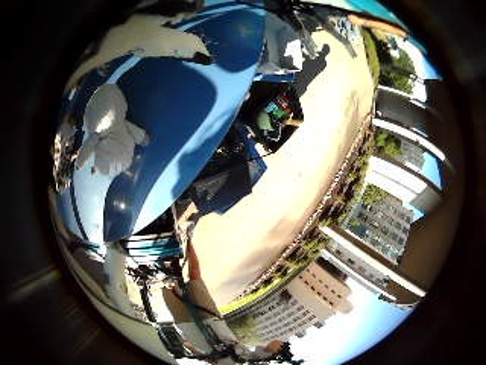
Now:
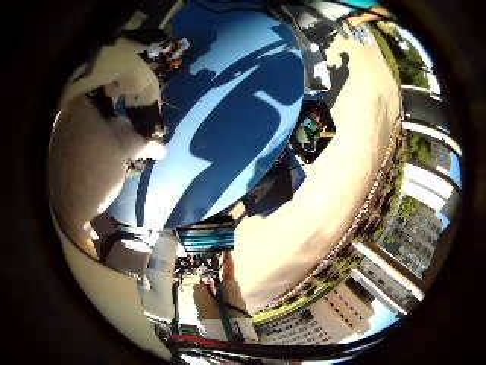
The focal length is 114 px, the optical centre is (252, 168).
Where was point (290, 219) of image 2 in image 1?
[254, 208]
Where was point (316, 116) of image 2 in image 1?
[283, 102]
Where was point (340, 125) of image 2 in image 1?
[309, 114]
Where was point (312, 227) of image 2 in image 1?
[277, 214]
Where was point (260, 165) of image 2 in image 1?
[186, 163]
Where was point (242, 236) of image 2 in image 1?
[202, 232]
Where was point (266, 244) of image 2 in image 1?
[231, 234]
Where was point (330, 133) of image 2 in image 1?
[297, 121]
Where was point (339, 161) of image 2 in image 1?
[304, 150]
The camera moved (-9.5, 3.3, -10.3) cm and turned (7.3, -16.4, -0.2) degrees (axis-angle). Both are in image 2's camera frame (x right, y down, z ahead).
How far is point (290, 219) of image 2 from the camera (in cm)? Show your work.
Match in image 1: (254, 208)
Lens distortion: small
Without the rotation = (254, 208) rotated by (-7.3, 16.4, 0.2) degrees = (289, 228)
Parallax in y = 228 - 219 = 9 px, too small to triangulate
Depth ~ 156.0 cm
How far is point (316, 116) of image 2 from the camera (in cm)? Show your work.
Match in image 1: (283, 102)
Lens distortion: too large to triangulate
Depth ~ 94.3 cm
